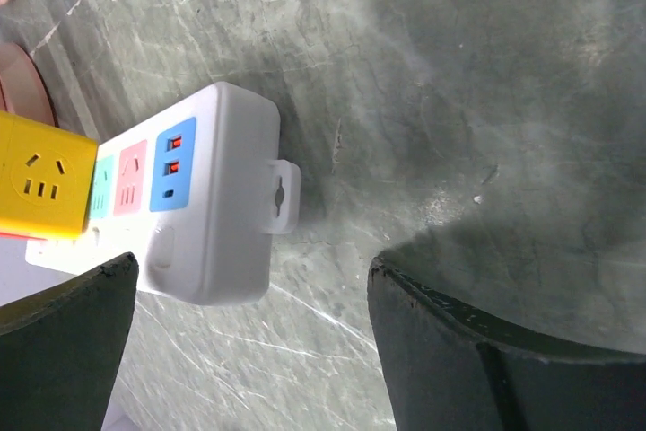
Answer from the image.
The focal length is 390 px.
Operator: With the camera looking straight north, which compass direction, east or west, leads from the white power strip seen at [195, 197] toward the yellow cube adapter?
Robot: West
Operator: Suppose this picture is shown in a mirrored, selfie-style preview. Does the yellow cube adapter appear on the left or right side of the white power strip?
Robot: Right
